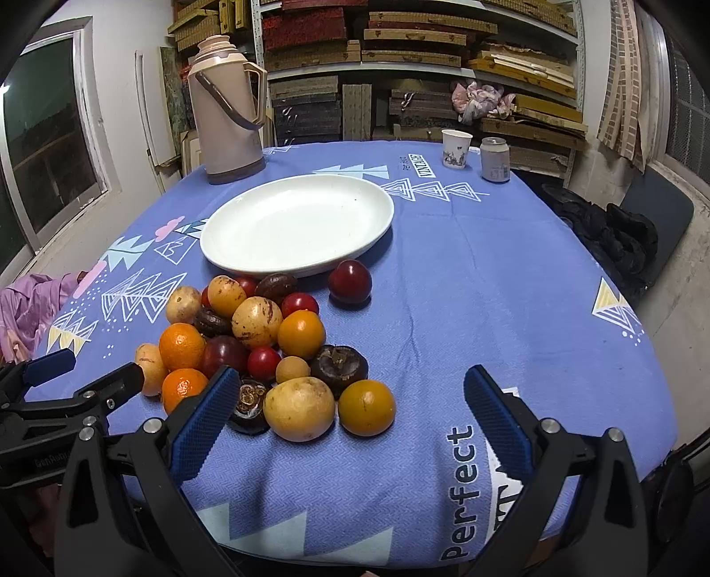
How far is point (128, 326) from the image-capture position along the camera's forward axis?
25.0cm

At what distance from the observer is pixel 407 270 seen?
0.296 metres

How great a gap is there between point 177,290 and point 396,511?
0.277 metres

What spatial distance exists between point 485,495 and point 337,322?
188 millimetres

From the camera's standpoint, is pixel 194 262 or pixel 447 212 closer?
pixel 194 262

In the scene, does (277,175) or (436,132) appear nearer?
(277,175)

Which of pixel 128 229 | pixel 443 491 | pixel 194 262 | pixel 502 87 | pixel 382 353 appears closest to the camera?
pixel 443 491

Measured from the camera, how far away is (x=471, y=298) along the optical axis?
25.8 centimetres

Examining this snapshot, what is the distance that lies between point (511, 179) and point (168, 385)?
68.8cm

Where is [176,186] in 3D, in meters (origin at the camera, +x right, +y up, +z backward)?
(-0.480, 0.291, -0.600)

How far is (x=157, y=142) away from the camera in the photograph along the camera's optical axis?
1172 mm

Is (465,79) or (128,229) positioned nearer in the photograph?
(128,229)

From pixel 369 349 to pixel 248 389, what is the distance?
10.3cm

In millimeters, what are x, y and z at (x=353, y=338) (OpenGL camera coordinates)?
(2, -40, -233)

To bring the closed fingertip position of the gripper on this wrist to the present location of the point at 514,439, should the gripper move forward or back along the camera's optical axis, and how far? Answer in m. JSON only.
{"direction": "back", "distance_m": 0.065}

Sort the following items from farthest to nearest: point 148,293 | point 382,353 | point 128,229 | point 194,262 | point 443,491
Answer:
point 128,229 > point 194,262 > point 148,293 > point 382,353 > point 443,491

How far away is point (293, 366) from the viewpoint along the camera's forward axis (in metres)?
0.186

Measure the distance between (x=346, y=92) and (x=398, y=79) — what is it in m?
0.301

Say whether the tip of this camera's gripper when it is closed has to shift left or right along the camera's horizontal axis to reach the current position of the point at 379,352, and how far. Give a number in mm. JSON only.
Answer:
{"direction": "right", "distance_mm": 23}

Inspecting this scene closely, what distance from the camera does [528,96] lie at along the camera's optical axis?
95.9 centimetres

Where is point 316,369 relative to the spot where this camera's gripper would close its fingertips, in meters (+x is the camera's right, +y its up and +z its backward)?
(-0.026, -0.019, -0.060)

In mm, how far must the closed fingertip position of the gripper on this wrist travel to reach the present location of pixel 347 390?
46

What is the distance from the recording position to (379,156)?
614 mm

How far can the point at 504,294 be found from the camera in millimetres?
257

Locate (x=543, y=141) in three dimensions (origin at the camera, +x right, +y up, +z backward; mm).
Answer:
(1114, 870, -1101)

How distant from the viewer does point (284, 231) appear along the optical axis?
0.357 metres

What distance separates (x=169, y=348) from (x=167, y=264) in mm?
217
